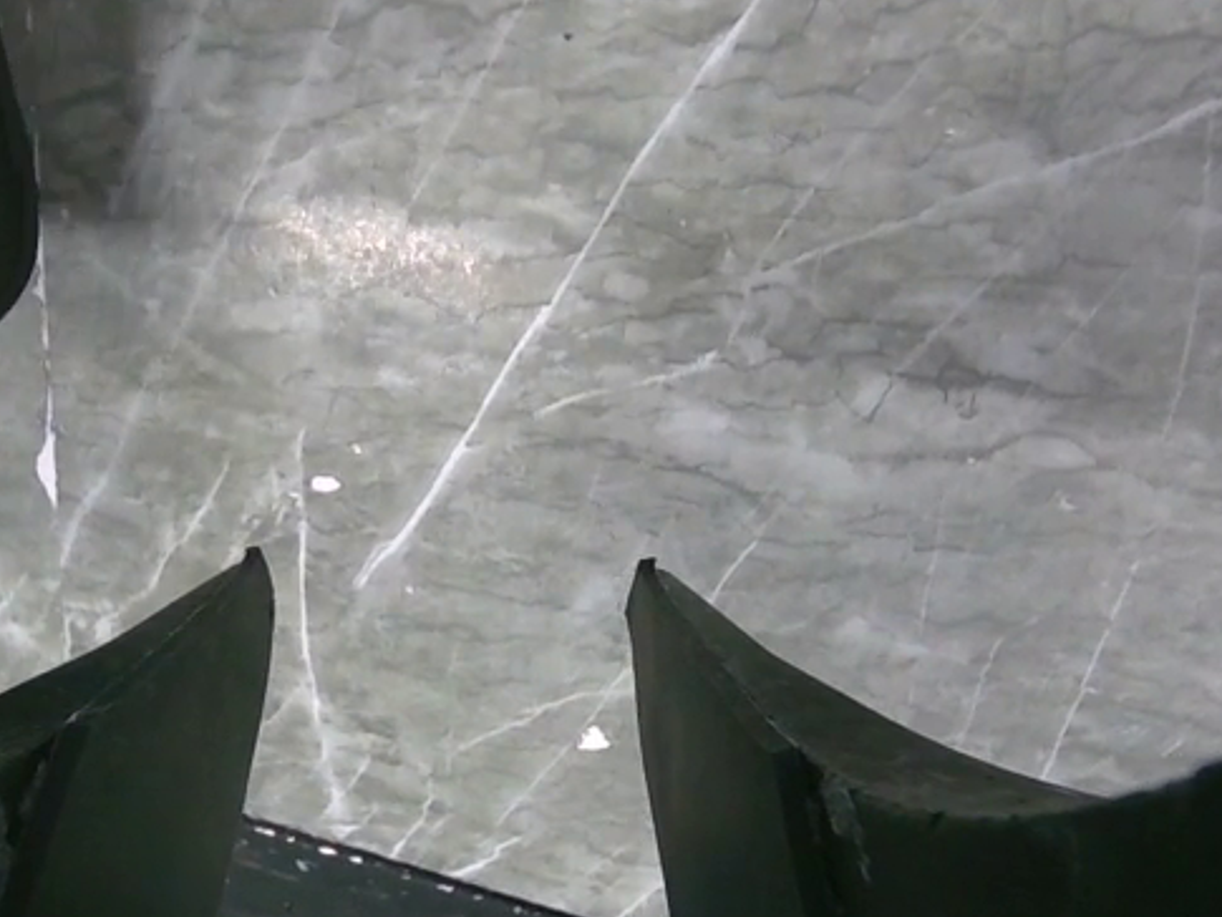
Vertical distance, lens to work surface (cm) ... 22.6
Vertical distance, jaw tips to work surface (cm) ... 10.4
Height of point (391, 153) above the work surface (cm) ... 0.0
